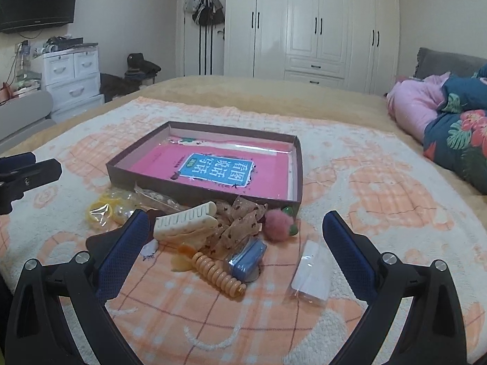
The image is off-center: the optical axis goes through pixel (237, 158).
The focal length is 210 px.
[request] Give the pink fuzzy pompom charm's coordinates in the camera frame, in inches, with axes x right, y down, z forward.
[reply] (1.9, 3.3, 9.0)
